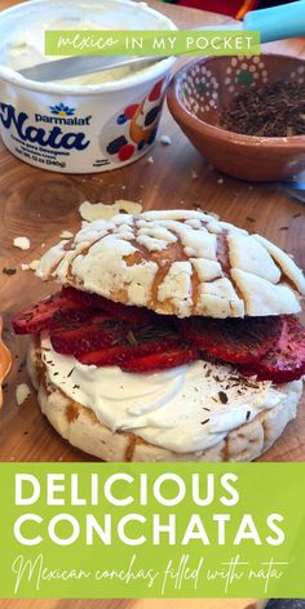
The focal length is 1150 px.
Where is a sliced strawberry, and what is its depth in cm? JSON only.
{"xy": [131, 345], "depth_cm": 43.6}
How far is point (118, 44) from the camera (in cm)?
58.0
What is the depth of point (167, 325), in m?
0.444
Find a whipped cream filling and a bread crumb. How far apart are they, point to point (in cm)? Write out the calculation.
Whipped cream filling: pixel (163, 399), depth: about 43.1 cm
Bread crumb: pixel (107, 209), depth: about 55.8 cm
Offset across the image: about 8.5 cm
Depth offset = 55.8 - 43.1 = 12.7 cm
Straight-line distance = sqrt(offset across the image^2 + depth offset^2) = sqrt(8.5^2 + 12.7^2) = 15.3 cm
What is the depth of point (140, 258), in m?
0.430
